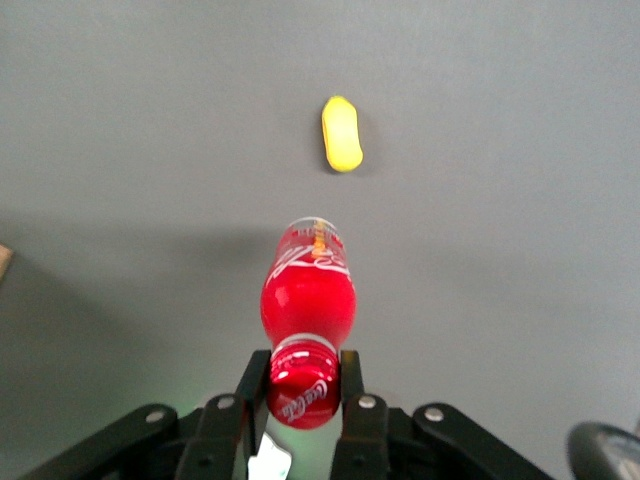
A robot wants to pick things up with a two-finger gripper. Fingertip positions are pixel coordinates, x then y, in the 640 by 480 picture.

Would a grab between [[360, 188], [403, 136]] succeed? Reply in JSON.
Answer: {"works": false, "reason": "misses"}

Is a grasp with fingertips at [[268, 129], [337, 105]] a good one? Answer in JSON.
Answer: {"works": false, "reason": "finger_hits_object"}

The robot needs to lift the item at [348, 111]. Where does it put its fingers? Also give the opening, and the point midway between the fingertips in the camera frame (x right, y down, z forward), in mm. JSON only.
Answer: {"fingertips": [[314, 138], [364, 130]], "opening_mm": 59, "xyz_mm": [18, -126, 458]}

